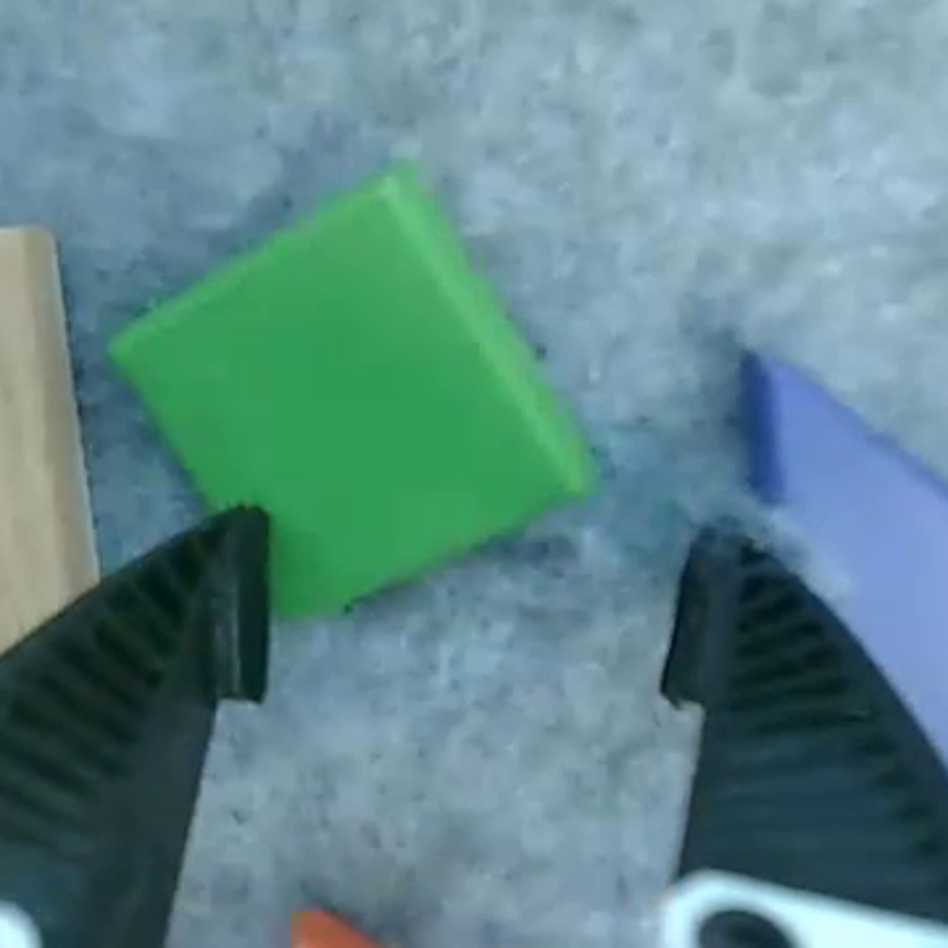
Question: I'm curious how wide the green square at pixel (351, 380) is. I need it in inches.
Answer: about 1.4in

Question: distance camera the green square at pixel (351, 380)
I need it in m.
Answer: about 0.114m

